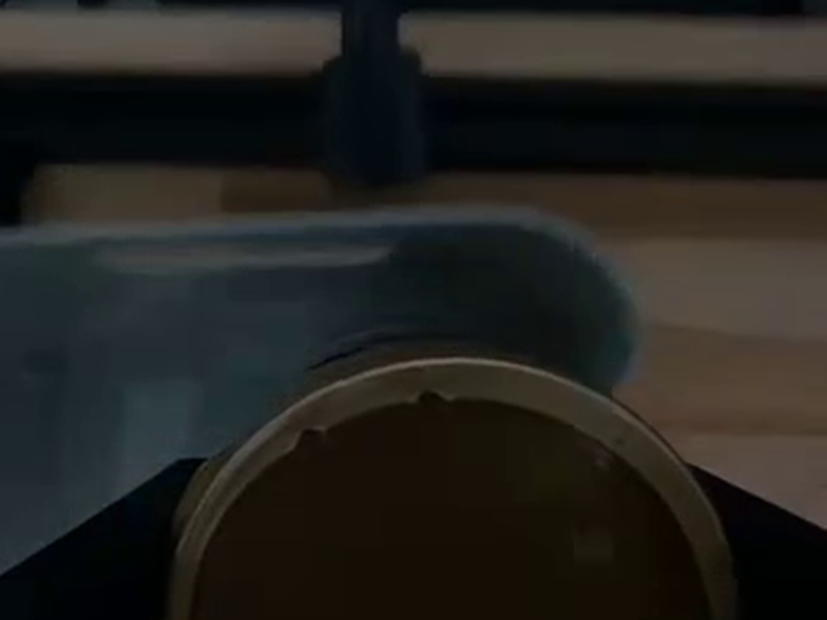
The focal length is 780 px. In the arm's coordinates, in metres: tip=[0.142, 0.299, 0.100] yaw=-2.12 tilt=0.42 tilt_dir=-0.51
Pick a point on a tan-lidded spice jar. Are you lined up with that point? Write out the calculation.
Tan-lidded spice jar: pixel (452, 580)
Going straight down, the gripper lands at: (420, 501)
Error right in the picture ≈ 0.002 m
Error up in the picture ≈ -0.005 m
Picture right, in the arm's axes = (cos(yaw), sin(yaw)) = (cos(-2.12), sin(-2.12)) = (-0.522, -0.853)
Picture up, in the arm's axes = (-sin(yaw), cos(yaw)) = (0.853, -0.522)
Move = error right × picture right + error up × picture up = 0.002 × (-0.522, -0.853) + (-0.005) × (0.853, -0.522) = (-0.005, 0.001) m
Goal = tip + move = (0.142, 0.299) + (-0.005, 0.001) = (0.137, 0.300) m
Length of the move = √((-0.005)² + 0.001²) = 0.005 m
Lined up (within 0.02 m)? 0.005 < 0.02, so yes
